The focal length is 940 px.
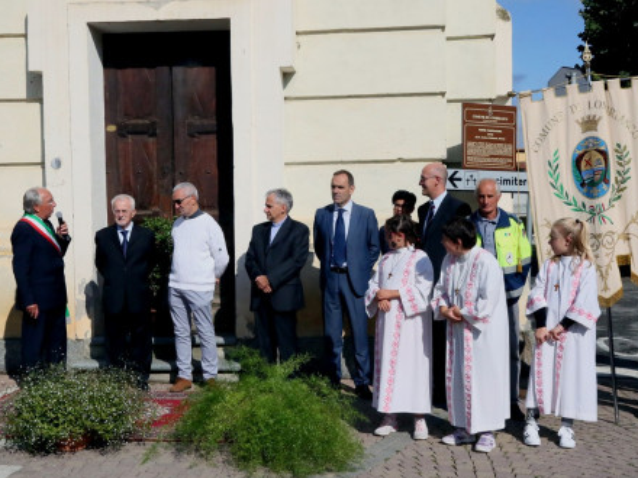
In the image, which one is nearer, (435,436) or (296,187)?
(435,436)

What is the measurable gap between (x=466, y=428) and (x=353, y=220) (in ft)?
7.87

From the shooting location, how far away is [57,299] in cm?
831

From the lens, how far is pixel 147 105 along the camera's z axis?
31.7ft

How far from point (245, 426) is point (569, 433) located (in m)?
2.24

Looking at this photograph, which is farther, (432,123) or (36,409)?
(432,123)

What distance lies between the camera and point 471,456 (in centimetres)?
617

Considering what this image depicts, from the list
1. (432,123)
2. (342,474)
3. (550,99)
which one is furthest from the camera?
(432,123)

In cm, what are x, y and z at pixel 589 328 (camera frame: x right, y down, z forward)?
(187, 61, 643)

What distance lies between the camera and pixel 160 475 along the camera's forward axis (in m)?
5.78

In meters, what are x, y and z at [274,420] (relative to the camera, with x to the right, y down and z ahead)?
(-0.27, 1.13, 5.86)

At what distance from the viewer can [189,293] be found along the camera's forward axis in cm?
818

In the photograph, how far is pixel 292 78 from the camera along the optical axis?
9201 millimetres

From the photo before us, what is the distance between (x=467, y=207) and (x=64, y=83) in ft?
13.8

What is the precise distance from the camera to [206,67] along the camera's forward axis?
9.60 metres

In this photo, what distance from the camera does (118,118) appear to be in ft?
31.8

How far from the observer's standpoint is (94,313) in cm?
935

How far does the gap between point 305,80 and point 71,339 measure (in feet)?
11.1

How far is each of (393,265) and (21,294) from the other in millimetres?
3357

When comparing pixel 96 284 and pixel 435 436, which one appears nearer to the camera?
pixel 435 436

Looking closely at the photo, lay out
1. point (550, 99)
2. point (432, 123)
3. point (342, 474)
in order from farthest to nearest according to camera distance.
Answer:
point (432, 123) > point (550, 99) > point (342, 474)

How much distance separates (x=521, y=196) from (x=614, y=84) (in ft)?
28.2

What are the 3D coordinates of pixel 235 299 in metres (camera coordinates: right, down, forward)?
(-0.81, 0.58, 9.20)
